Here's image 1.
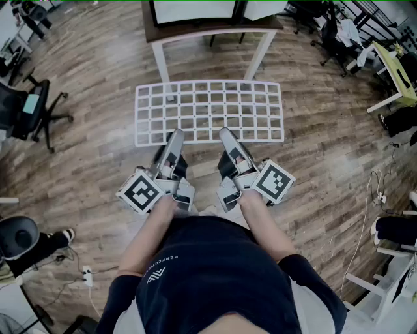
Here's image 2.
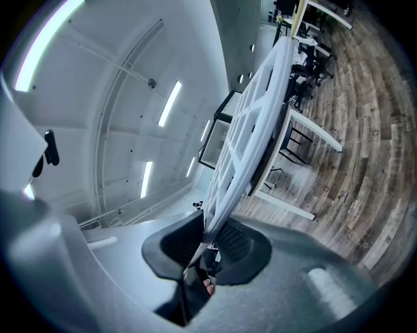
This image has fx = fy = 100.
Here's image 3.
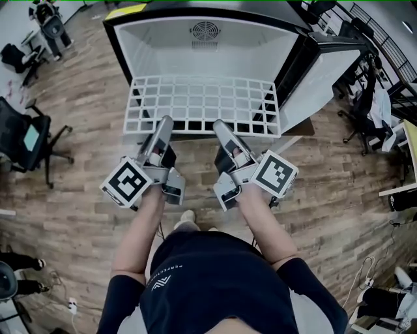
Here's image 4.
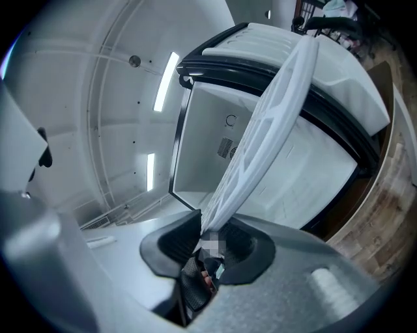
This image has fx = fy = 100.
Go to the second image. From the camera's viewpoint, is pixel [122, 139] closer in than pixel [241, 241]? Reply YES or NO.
NO
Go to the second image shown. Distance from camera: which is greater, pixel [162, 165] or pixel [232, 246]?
pixel [162, 165]
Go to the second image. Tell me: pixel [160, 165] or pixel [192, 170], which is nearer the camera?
pixel [160, 165]
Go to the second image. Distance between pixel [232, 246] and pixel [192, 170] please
17.0 feet
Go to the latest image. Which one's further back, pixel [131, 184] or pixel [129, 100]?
pixel [131, 184]
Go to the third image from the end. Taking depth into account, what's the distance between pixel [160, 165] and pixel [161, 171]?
1.0 feet
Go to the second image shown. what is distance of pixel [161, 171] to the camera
11.5 feet
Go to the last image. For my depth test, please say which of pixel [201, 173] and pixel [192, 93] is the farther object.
pixel [201, 173]
